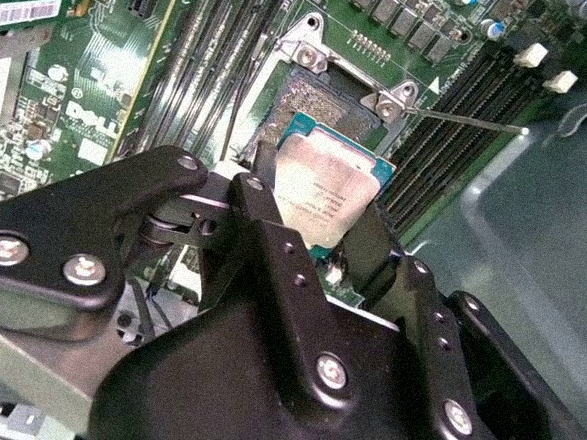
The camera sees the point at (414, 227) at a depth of 22.5 cm.
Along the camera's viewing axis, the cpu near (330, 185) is 15.1 cm out.
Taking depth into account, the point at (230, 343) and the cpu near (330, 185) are 9.4 cm apart.
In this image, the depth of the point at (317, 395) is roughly 5.9 cm.
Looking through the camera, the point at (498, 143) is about 19.7 cm away.
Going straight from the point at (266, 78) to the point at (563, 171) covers 14.2 cm.
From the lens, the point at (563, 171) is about 16.8 cm away.
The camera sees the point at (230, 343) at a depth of 6.8 cm.
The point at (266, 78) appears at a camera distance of 17.8 cm.
